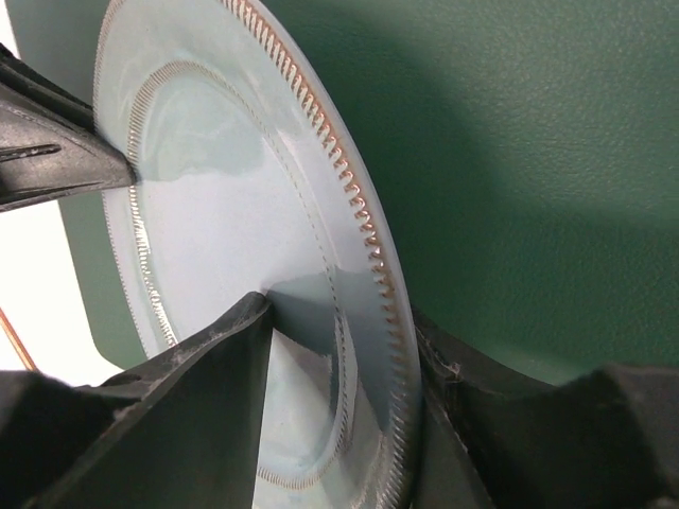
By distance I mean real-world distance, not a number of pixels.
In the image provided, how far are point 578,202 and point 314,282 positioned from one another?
0.271ft

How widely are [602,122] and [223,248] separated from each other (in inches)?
5.21

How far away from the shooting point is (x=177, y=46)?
0.444ft

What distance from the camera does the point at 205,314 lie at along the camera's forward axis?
189mm

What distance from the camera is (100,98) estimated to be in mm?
194

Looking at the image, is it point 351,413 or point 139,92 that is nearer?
point 351,413

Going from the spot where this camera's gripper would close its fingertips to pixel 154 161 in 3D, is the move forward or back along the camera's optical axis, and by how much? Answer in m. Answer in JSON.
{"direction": "forward", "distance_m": 0.034}

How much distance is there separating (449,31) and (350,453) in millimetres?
130

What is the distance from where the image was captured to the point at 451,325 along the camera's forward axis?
160mm

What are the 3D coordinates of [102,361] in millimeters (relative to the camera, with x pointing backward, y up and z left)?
(-360, -96, 204)

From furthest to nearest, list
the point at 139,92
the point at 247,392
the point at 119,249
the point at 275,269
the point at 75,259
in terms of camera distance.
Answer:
1. the point at 75,259
2. the point at 119,249
3. the point at 139,92
4. the point at 275,269
5. the point at 247,392

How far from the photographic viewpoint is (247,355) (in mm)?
105

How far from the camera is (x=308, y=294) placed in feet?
0.420

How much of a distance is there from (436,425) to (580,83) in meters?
0.101

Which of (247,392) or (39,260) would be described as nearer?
(247,392)

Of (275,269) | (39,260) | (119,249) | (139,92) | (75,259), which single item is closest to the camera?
(275,269)

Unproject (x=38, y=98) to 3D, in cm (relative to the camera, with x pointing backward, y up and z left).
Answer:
(-20.7, 7.7, 15.0)

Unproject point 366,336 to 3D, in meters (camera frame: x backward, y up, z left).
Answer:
(-0.093, -0.019, -0.007)

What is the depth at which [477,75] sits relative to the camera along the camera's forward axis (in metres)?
0.128

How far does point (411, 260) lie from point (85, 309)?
305mm

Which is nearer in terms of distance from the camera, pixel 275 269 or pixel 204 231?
pixel 275 269

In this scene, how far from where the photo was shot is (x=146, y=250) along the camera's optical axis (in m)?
0.217

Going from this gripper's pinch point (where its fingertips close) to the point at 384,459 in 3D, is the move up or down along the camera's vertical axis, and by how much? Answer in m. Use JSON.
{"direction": "down", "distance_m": 0.031}

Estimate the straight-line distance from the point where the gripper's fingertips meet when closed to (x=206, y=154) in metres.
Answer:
0.071

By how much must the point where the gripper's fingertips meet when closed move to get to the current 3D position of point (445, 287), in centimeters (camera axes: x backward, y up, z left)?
(-0.7, 0.5, -4.3)

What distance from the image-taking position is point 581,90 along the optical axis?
11.5cm

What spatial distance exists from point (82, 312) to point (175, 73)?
0.283 meters
